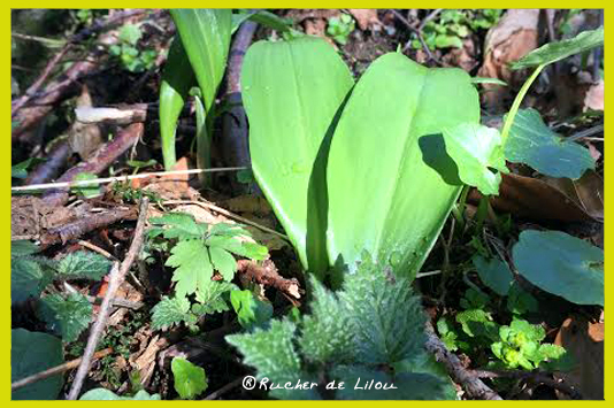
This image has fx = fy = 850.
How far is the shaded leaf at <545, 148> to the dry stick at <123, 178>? 9.0 inches
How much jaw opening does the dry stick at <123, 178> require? 0.1 inches
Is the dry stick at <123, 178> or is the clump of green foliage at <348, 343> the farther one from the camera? The dry stick
